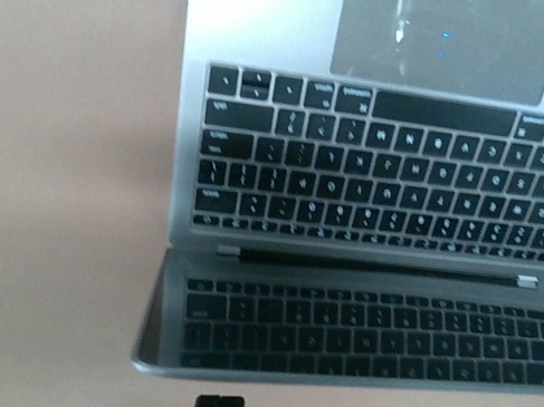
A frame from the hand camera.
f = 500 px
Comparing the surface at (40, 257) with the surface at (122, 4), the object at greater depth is the surface at (40, 257).
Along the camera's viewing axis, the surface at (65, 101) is 0.292 m out.
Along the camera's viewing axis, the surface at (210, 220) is 0.323 m out.
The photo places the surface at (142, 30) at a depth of 0.284 m.
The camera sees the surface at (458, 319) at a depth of 0.318 m.
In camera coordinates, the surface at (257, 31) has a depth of 0.286 m.
